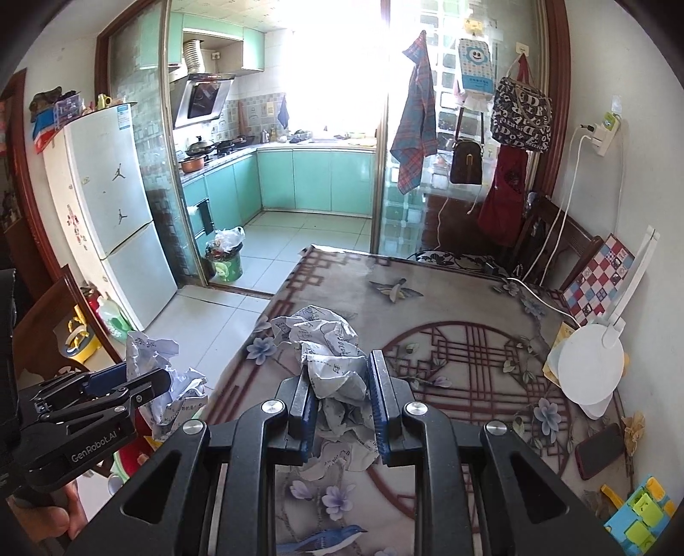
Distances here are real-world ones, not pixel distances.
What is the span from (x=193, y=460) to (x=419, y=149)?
1.059 meters

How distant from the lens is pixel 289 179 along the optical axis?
8.407 ft

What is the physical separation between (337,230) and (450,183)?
154.7 cm

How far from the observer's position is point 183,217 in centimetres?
145.9

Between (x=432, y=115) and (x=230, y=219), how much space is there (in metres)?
2.069

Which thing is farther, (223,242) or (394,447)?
(223,242)

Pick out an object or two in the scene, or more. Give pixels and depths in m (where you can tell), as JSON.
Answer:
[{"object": "checkered board", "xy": [598, 278]}, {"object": "phone", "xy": [598, 450]}, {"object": "larger crumpled paper wad", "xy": [325, 343], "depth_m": 0.126}, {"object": "small green bin", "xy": [223, 260], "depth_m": 1.698}, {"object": "white lamp", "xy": [594, 367]}, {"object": "table", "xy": [449, 308], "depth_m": 0.568}]

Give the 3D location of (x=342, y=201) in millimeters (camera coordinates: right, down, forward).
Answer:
(-9, -903, 2615)

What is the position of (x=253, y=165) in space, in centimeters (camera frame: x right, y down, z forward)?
(-93.7, -129.1, 242.8)

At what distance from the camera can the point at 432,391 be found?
0.407m

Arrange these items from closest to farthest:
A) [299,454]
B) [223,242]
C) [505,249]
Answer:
[299,454], [505,249], [223,242]

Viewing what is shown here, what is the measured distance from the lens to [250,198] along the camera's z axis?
2.539 meters

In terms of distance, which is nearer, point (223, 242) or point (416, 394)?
point (416, 394)

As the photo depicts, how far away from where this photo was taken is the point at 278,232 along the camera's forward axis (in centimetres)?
242.8

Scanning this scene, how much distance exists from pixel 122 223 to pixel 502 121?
1.916 meters

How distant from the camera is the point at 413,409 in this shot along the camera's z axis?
7.7 cm

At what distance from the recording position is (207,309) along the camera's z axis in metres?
1.602

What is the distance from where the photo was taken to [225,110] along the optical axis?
7.677 ft
